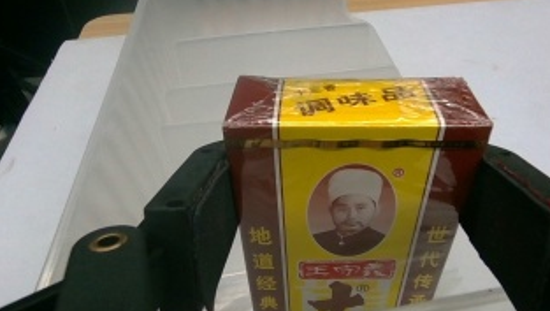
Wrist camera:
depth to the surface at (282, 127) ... 77 millimeters
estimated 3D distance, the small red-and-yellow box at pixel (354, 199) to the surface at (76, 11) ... 1363 millimeters
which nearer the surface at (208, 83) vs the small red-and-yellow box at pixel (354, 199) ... the small red-and-yellow box at pixel (354, 199)
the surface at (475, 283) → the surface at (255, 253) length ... 138 millimeters
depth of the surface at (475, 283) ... 180 millimeters
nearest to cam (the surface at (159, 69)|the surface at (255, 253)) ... the surface at (255, 253)
